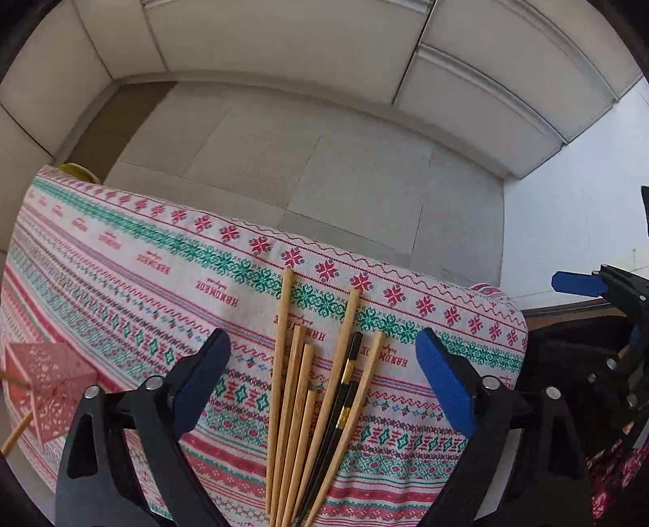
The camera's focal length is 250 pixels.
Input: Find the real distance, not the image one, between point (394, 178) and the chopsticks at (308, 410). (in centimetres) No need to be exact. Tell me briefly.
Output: It comes to 56 cm.
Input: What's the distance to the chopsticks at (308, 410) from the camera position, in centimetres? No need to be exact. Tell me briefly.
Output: Approximately 17 cm.
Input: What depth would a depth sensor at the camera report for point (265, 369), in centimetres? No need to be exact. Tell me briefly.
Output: Point (265, 369) sits about 17 cm away.
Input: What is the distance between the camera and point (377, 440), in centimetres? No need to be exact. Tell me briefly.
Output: Point (377, 440) sits about 17 cm away.
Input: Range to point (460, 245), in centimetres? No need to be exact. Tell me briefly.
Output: Looks like 56 cm.
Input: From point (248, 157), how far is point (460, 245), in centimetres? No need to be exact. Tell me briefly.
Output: ~57 cm
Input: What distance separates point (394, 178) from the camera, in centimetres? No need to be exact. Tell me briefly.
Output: Depth: 58 cm.
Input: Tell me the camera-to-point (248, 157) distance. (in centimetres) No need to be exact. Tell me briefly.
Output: I'd estimate 56 cm.
